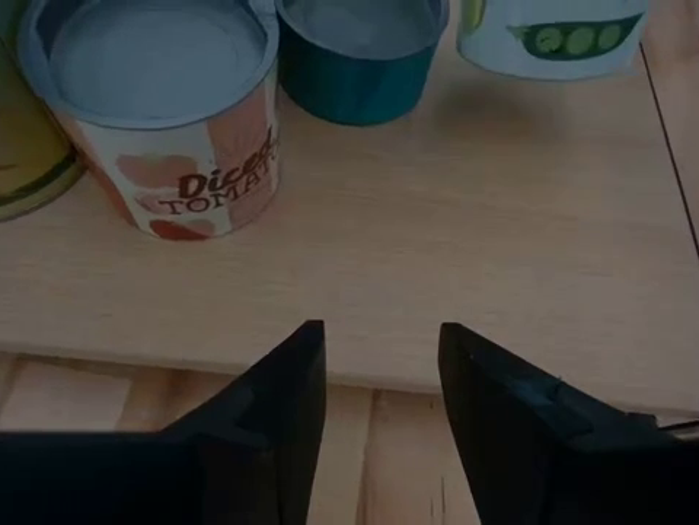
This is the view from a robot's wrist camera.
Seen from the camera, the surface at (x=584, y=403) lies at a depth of 69 mm.
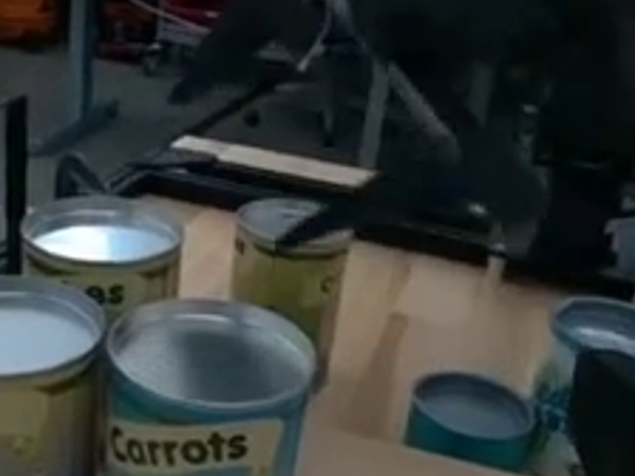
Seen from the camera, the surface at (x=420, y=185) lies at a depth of 364 mm.
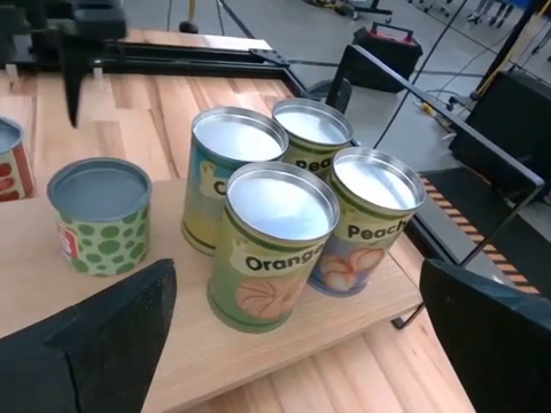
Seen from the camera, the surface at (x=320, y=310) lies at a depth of 289 mm.
